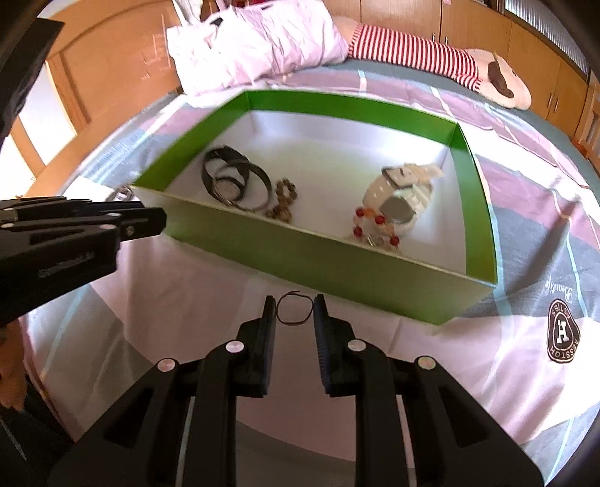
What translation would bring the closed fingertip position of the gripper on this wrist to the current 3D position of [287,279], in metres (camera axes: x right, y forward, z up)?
(-0.008, 0.050, 0.009)

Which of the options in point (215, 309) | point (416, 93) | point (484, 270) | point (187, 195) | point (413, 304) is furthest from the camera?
point (416, 93)

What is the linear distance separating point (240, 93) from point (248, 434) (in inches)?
14.31

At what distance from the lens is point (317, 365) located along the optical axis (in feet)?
0.47

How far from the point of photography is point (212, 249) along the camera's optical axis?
19.4 centimetres

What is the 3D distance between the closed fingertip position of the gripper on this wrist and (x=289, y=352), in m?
0.05

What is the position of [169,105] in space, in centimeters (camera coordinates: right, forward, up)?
(-38.0, 52.4, 41.6)

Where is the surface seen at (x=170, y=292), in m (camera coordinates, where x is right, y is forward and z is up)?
(-0.113, 0.183, -0.043)

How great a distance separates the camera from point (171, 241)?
0.21 metres

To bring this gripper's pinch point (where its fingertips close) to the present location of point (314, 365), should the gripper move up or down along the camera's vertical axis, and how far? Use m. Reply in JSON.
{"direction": "down", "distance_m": 0.047}

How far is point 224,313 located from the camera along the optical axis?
0.17 meters

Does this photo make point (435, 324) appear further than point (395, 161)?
No

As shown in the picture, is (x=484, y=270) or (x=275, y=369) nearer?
(x=484, y=270)

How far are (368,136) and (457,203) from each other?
142 mm

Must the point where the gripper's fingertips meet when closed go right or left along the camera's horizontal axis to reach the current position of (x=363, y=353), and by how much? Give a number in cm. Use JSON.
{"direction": "right", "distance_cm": 2.2}

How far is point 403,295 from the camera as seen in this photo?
0.435 ft

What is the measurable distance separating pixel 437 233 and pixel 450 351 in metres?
0.11

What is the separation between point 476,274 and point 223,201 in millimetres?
234

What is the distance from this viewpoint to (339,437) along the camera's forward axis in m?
0.11

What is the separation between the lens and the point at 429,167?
0.17m

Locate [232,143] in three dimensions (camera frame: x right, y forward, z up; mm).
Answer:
(-85, 280, 134)

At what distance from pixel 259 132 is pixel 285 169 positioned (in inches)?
4.09

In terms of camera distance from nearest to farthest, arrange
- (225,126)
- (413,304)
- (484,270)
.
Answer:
1. (484,270)
2. (413,304)
3. (225,126)

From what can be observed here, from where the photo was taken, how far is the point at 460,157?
0.18m

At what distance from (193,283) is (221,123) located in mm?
195

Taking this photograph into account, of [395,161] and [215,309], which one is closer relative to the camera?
[215,309]

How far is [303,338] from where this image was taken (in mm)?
156
